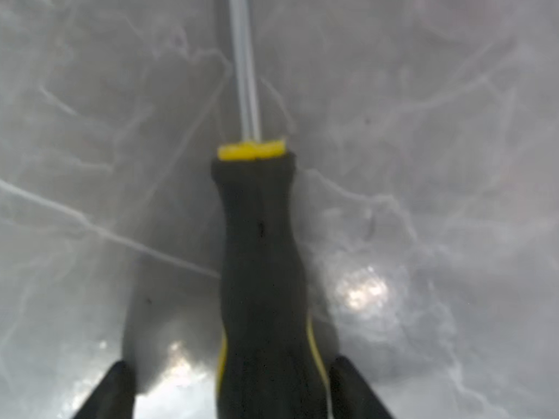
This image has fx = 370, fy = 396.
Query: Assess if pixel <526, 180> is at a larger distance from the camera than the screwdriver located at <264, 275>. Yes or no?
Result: yes
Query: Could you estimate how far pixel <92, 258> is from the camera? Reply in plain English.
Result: From the lens, pixel <92, 258> is about 8.5 centimetres away.
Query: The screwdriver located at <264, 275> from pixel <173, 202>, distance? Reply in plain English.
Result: The real-world distance between the screwdriver located at <264, 275> and pixel <173, 202> is approximately 2.8 centimetres.
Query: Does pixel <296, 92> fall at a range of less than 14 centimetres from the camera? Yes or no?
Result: yes
